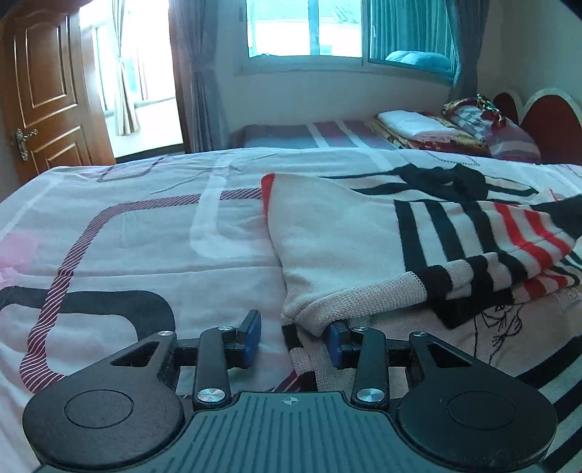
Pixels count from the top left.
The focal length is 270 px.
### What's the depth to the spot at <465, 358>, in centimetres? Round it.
7 centimetres

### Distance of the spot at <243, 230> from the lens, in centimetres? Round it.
22 centimetres

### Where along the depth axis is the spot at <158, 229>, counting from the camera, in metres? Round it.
0.23 metres

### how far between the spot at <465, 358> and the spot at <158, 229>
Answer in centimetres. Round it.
25 centimetres

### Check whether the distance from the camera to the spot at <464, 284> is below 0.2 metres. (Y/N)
Y

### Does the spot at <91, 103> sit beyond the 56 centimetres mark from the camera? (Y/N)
Y

